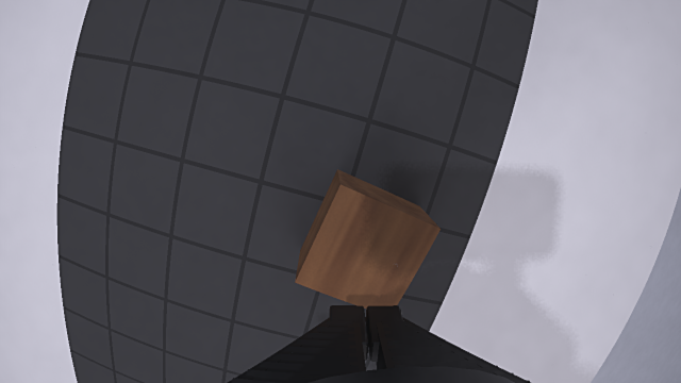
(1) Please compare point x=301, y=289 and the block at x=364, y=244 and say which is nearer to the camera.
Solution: the block at x=364, y=244
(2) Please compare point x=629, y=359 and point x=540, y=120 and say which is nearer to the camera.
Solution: point x=540, y=120
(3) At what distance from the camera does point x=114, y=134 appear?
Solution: 5.1 inches
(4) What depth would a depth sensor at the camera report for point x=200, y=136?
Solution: 5.2 inches
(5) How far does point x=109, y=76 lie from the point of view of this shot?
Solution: 4.9 inches
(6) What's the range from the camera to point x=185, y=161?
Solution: 5.3 inches
